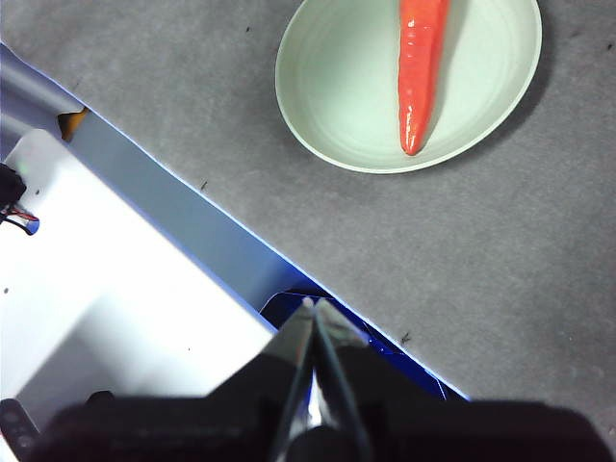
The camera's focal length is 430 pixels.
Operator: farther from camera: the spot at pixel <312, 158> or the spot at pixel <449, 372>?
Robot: the spot at pixel <312, 158>
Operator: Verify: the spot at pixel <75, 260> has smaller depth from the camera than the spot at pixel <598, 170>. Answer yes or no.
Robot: no
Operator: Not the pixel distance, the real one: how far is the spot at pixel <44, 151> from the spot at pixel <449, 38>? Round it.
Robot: roughly 17 inches
